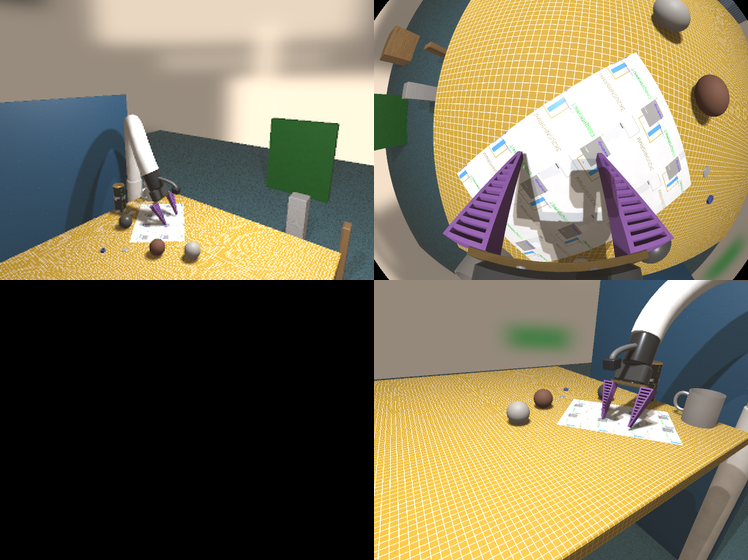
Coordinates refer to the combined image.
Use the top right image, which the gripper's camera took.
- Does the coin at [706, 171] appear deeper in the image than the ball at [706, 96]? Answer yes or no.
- Yes.
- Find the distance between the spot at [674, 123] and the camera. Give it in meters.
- 0.133 m, roughly.
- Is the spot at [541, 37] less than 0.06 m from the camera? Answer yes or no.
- No.
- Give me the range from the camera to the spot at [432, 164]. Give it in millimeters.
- I'd say 1185 mm.
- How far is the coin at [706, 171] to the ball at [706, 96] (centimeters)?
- Best guess: 13.3 cm.
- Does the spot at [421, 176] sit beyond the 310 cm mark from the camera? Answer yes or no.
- No.
